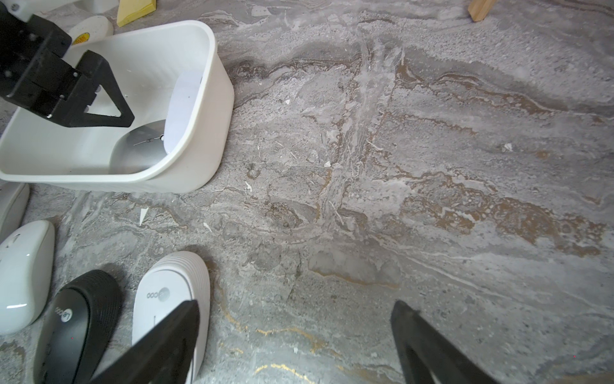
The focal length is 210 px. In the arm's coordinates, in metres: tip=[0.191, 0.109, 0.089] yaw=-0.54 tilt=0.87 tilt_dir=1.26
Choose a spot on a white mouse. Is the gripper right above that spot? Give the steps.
White mouse: pixel (176, 282)
Going straight down, the gripper lands at: (322, 298)
Gap right in the image ≈ -0.111 m
Gap up in the image ≈ 0.010 m
Image right, in the arm's axes = (cos(yaw), sin(yaw)) = (cos(-0.54), sin(-0.54)) = (0.858, -0.514)
Image up, in the arm's axes = (-sin(yaw), cos(yaw)) = (0.514, 0.858)
Move = gap right × image right + gap up × image up = -0.111 × (0.858, -0.514) + 0.010 × (0.514, 0.858) = (-0.090, 0.066) m
New position = tip + move = (0.191, 0.109) + (-0.090, 0.066) = (0.101, 0.175) m
Length of the move = √((-0.090)² + 0.066²) = 0.112 m
Lined up (within 0.02 m)? 0.112 ≥ 0.02, so no
